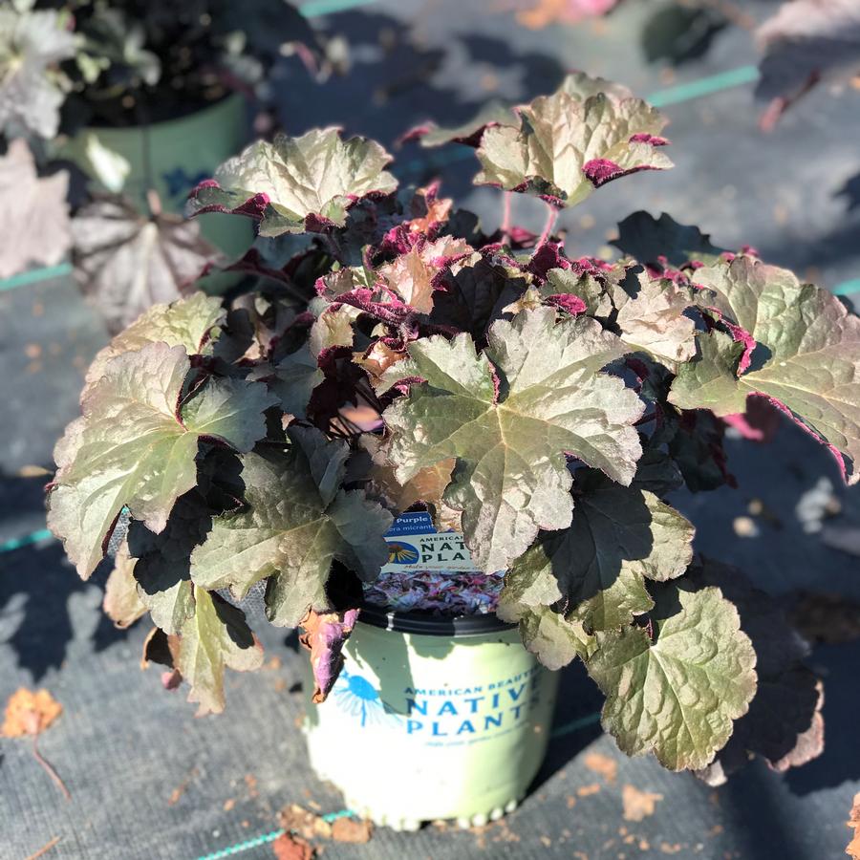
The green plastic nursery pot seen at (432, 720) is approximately 154 millimeters in width.
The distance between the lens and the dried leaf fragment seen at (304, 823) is 1118 millimeters.
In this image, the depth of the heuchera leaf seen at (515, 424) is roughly 861 millimeters.
